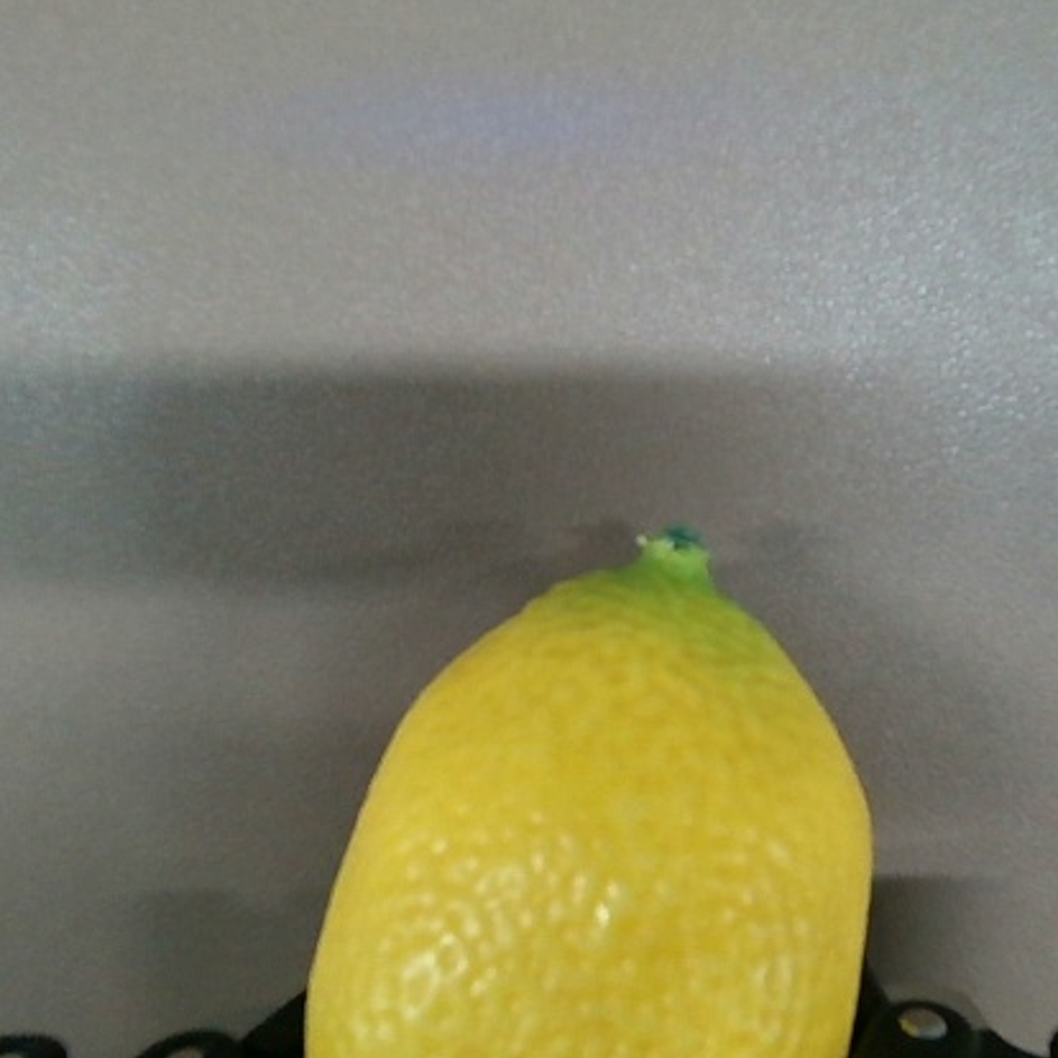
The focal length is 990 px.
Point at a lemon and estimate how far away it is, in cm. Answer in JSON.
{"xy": [586, 962], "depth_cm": 8.9}
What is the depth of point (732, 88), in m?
0.13
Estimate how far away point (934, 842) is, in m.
0.15
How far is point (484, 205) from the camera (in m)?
0.13
